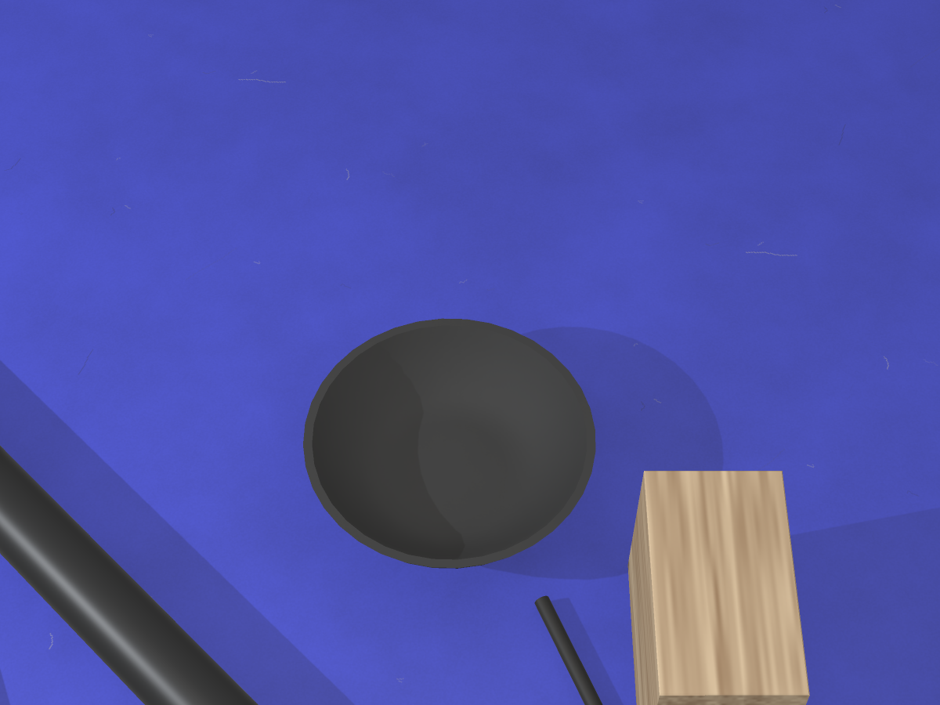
Operator: I want to know how far the surface at (x=450, y=474) is from the camera. Report lengths in centimetres.
Robot: Approx. 59.4cm
Operator: Give me the range from the camera to the block at pixel (x=715, y=591). Report lengths in centimetres.
Robot: Approx. 50.3cm
Operator: How far does the camera sit from the bowl at pixel (x=449, y=442)? Report lengths in centimetres.
Robot: Approx. 60.1cm
Operator: What depth would a depth sensor at the camera report for the surface at (x=499, y=556)? Report lengths in centimetres.
Robot: Approx. 55.1cm
Operator: Estimate the camera's range to the surface at (x=785, y=668). Report lengths in centimetres.
Robot: Approx. 49.0cm
Operator: Figure out whether the surface at (x=740, y=613) or the surface at (x=565, y=407) is nearer the camera.
Robot: The surface at (x=740, y=613)
Operator: Give me the depth of the surface at (x=48, y=322). Report lengths in centimetres.
Robot: Approx. 63.4cm
Operator: Distance of the surface at (x=876, y=443) from the lens? Report lengths in centimetres.
Robot: Approx. 60.6cm
